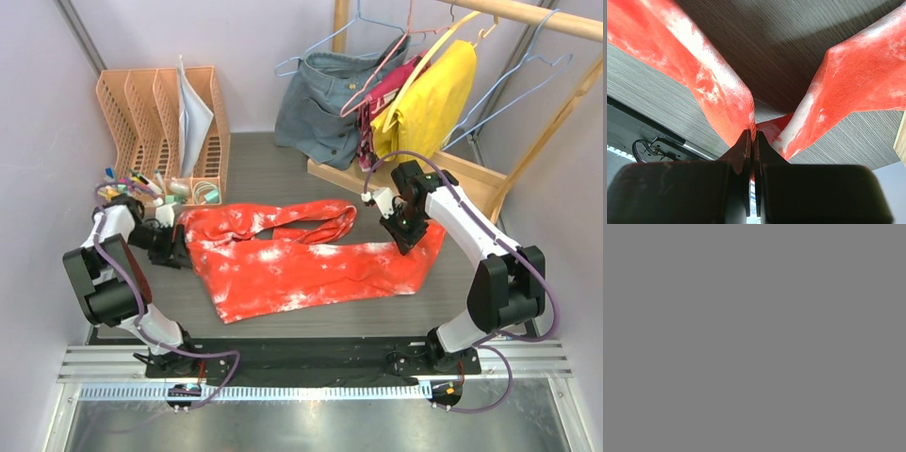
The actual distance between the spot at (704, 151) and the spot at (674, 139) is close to 2.3 in.
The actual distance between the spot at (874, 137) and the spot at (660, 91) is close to 13.0 in.
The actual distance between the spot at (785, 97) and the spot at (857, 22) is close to 4.5 in.
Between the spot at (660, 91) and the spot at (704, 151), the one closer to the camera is the spot at (660, 91).
